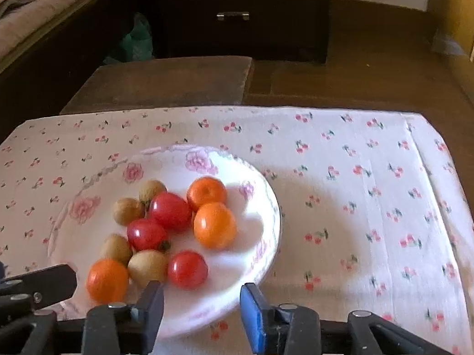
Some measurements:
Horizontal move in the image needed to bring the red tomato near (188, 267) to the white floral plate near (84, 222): left.
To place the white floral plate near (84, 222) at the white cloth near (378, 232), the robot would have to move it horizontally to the right in the image.
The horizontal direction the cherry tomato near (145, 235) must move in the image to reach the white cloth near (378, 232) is right.
